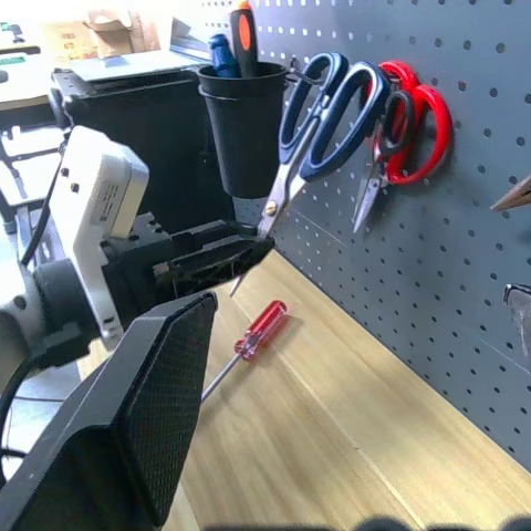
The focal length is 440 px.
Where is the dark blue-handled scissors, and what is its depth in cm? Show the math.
Position in the image: (304, 165)
Edges: (283, 210), (358, 62)
Apparent size = sqrt((358 - 283)^2 + (210 - 62)^2) = 166 px
Real size ≈ 11.6 cm
Depth = focal length * real size / apparent size = 440 * 11.6 / 166 = 30.7 cm
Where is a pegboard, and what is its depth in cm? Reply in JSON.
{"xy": [516, 66], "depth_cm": 24.3}
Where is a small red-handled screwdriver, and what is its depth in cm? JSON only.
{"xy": [266, 326], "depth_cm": 47.6}
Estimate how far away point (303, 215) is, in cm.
52.2
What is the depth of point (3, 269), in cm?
23.6
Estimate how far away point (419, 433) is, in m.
0.367
